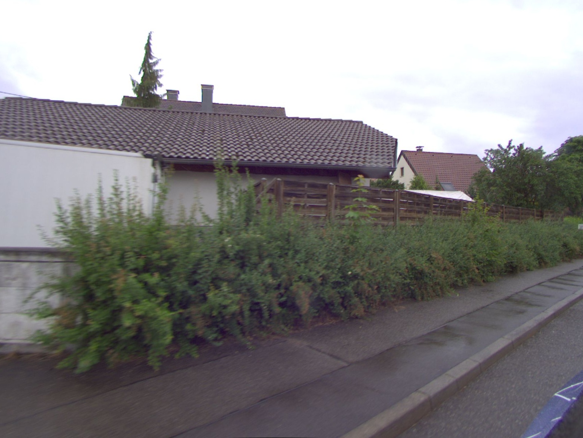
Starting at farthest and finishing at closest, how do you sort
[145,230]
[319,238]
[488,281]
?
[488,281]
[319,238]
[145,230]

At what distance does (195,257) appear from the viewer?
3698mm

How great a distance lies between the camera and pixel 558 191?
1775 centimetres

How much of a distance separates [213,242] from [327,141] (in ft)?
19.5

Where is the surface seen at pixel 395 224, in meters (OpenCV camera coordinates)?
(2.03, 0.11, 7.22)

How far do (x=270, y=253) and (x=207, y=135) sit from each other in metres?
4.94

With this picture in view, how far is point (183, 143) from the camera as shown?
7.63 meters

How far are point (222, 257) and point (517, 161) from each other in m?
17.2

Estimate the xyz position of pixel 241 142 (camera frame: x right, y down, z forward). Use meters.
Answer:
(-1.15, -1.69, 8.30)

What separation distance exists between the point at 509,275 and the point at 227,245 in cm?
783

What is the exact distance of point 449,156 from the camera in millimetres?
39324

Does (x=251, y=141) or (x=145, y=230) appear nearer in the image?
(x=145, y=230)

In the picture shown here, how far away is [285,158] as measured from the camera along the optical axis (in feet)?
23.8

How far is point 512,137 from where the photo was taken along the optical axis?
1820 centimetres

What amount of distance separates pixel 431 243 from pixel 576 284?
144 inches

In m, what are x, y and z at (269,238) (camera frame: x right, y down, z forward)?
(-0.28, 0.24, 4.56)

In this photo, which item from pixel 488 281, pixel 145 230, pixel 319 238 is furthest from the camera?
pixel 488 281

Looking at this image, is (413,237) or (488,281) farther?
(488,281)

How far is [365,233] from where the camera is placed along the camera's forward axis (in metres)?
5.76

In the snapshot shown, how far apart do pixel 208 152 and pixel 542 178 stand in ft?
49.4

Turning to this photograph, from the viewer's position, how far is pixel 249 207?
17.0 ft

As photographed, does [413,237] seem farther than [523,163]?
No

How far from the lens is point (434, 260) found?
6.47 m
